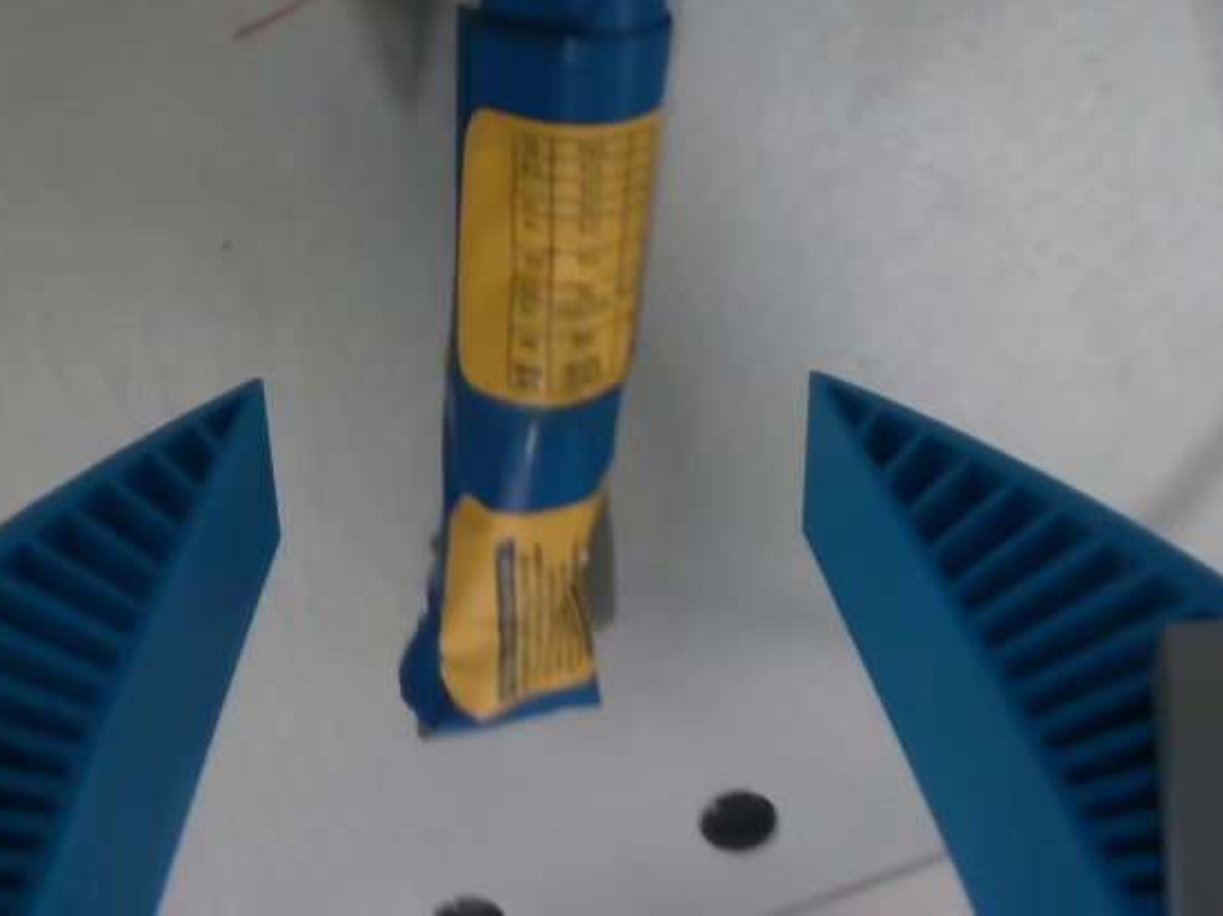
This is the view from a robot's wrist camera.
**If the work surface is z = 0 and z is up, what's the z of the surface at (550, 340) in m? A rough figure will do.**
~0.04 m

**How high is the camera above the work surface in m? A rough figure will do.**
~0.24 m

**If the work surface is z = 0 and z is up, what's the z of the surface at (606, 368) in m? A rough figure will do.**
~0.03 m

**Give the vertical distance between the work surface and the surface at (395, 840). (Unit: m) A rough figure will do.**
~0.00 m

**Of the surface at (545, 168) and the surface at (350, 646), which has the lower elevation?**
the surface at (350, 646)

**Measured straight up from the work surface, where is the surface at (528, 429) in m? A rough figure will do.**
~0.04 m

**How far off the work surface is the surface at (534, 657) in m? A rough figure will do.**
~0.03 m

